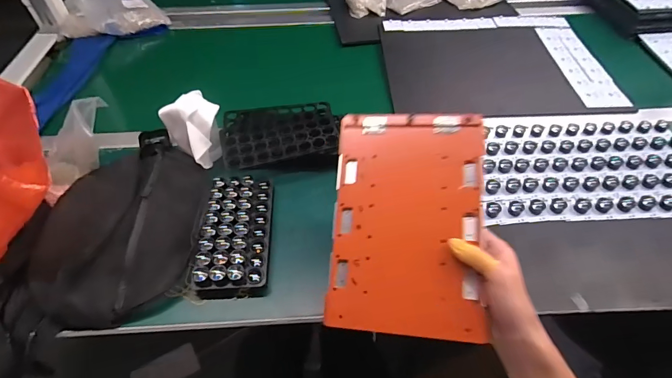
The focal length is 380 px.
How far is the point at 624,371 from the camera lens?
4.679 ft

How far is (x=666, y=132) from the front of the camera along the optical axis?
0.712 metres

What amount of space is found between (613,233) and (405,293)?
343 mm

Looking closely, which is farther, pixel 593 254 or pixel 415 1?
pixel 415 1

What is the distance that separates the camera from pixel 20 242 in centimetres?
53.1

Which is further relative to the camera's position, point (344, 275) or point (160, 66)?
point (160, 66)

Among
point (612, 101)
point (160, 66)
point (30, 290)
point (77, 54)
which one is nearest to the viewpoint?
point (30, 290)

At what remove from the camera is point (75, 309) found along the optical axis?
1.606ft

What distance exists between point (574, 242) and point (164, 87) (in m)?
1.044

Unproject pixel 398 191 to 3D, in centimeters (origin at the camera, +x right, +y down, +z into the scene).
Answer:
(7.2, 0.3, 44.0)

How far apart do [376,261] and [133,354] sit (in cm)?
102.5

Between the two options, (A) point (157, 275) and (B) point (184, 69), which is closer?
(A) point (157, 275)

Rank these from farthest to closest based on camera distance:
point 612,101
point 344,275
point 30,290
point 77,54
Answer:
point 77,54 > point 612,101 > point 30,290 > point 344,275

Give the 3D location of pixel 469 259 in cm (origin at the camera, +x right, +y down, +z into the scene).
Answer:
(13.6, 7.3, 39.2)

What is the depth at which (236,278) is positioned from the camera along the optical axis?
515 mm

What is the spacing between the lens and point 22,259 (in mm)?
526

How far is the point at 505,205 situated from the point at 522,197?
39 millimetres

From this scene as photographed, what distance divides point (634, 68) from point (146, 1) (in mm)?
1285

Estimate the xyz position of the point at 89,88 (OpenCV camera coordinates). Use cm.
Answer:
(-68.3, -27.9, 106.1)

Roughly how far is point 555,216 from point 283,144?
0.449m

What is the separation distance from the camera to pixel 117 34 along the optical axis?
0.960 m

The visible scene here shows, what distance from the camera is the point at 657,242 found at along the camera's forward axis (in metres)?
0.539

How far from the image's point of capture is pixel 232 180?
0.622m
